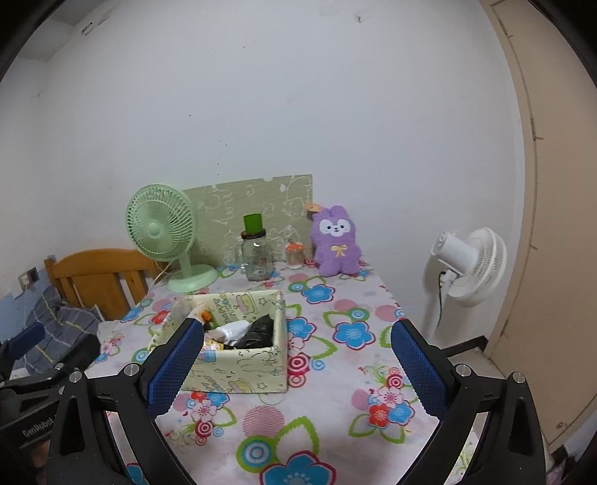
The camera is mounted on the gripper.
Q: In terms of distance to the camera, which is greater: pixel (122, 283) or pixel (468, 356)?
A: pixel (468, 356)
Q: I need to know: is pixel (476, 340) nearer the camera than pixel (423, 98) is? Reply YES or NO.
A: NO
Q: Which is farther away in this picture, pixel (162, 418) or pixel (284, 268)?
A: pixel (284, 268)
Q: How far does the camera sit from pixel (105, 270) (inches)? Roughly is fine. Just the number.
A: 29
